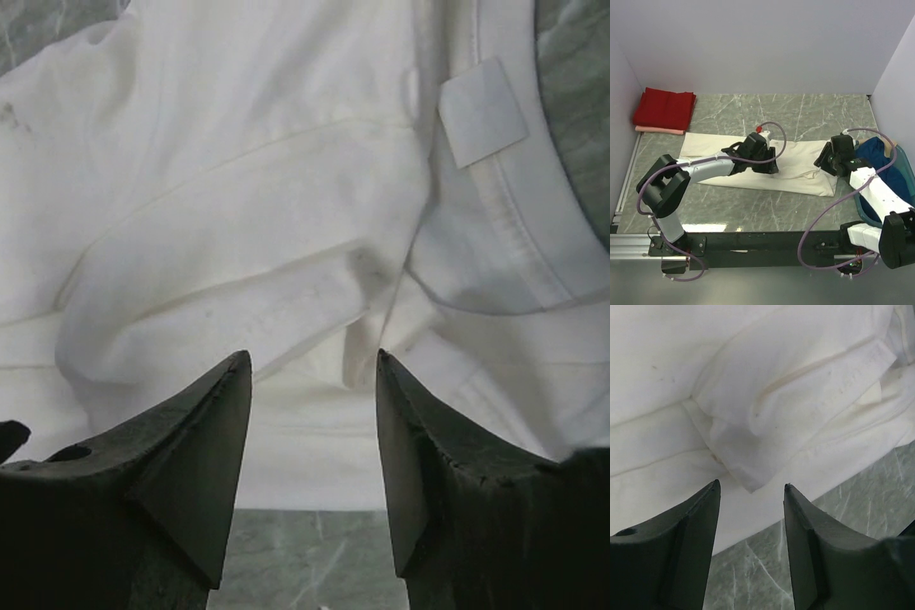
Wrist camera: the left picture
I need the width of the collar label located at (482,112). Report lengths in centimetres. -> 2.7 cm
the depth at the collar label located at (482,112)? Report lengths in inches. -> 7.2 in
